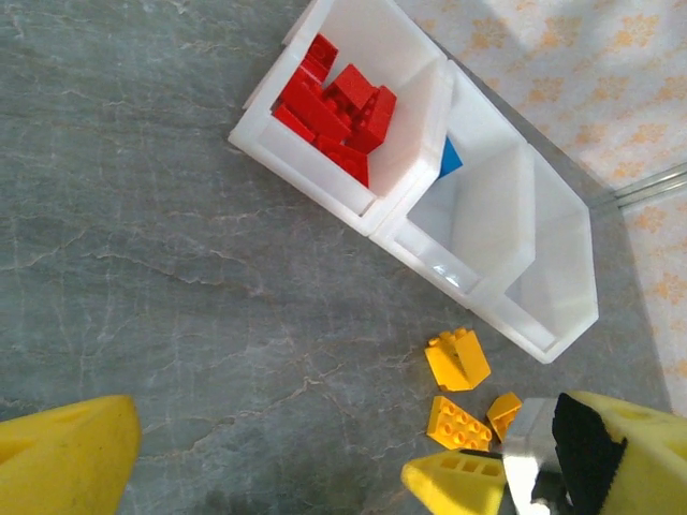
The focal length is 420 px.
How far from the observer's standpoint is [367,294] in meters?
0.33

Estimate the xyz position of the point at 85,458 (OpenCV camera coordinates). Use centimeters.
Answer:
(-4.7, 3.7, 7.7)

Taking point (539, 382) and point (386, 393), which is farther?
point (539, 382)

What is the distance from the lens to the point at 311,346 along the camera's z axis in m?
0.29

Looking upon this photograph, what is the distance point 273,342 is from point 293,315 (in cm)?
2.5

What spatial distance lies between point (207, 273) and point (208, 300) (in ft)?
0.06

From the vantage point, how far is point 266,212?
11.78 inches

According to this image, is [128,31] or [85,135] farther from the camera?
[128,31]

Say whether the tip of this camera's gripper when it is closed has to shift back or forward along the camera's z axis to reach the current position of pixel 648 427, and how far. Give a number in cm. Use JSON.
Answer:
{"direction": "back", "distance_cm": 2.1}

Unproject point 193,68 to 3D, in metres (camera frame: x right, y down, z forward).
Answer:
(-0.103, -0.136, 0.299)

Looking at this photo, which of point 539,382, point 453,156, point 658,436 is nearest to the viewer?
point 658,436

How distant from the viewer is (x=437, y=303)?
0.38 m

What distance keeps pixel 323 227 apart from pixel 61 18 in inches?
8.27

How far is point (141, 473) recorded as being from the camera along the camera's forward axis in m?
0.20

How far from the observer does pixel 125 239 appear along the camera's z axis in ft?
0.77

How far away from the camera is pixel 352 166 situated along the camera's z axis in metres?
0.33

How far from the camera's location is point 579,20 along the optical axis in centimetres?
54.7

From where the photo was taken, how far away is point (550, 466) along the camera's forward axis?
0.468 ft

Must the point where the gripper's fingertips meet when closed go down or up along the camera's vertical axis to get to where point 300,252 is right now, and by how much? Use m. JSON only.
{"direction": "up", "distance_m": 0.039}

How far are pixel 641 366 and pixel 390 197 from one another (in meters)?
0.57

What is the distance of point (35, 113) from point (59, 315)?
0.368 feet

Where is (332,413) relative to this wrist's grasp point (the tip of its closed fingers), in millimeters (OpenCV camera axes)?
(-5, 69, 188)

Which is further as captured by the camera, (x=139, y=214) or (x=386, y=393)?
(x=386, y=393)

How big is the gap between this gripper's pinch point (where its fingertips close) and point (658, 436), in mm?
57

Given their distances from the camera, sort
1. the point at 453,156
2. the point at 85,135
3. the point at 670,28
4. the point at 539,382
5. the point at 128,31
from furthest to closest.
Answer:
the point at 670,28 > the point at 539,382 > the point at 453,156 > the point at 128,31 > the point at 85,135

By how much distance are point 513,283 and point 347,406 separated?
0.27m

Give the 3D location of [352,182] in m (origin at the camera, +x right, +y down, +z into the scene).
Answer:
(0.010, -0.053, 0.296)
